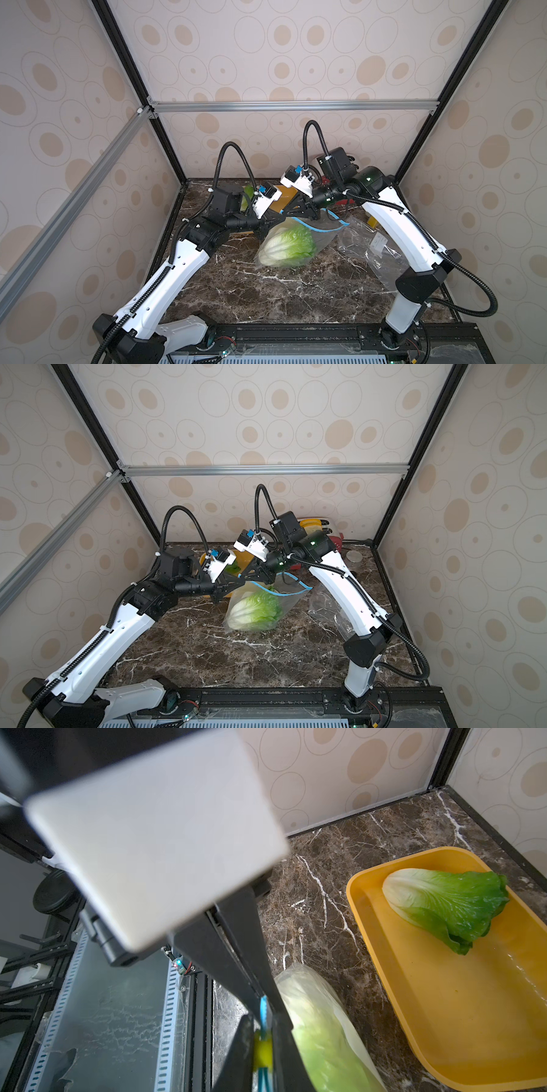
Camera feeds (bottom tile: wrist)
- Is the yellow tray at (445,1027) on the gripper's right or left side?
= right
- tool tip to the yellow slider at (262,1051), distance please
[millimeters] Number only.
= 15
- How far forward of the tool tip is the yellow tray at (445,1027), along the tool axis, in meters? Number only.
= 0.161
